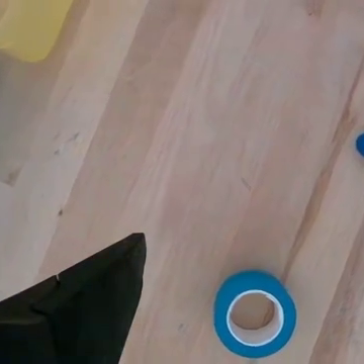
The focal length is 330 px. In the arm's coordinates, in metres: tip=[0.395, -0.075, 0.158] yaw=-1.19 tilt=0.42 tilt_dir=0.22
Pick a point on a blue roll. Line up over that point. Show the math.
Blue roll: at (253, 313)
Spot straight below the gripper: (224, 222)
Error right in the image ≈ 0.022 m
Error up in the image ≈ -0.074 m
Image right, in the arm's axes = (cos(yaw), sin(yaw)) = (cos(-1.19), sin(-1.19)) = (0.372, -0.928)
Image up, in the arm's axes = (-sin(yaw), cos(yaw)) = (0.928, 0.372)
Move = error right × image right + error up × image up = 0.022 × (0.372, -0.928) + (-0.074) × (0.928, 0.372) = (-0.060, -0.048) m
New position = tip + move = (0.395, -0.075) + (-0.060, -0.048) = (0.335, -0.123) m
Length of the move = √((-0.060)² + (-0.048)²) = 0.077 m
Lined up before moving (within 0.02 m)? 0.077 ≥ 0.02, so no
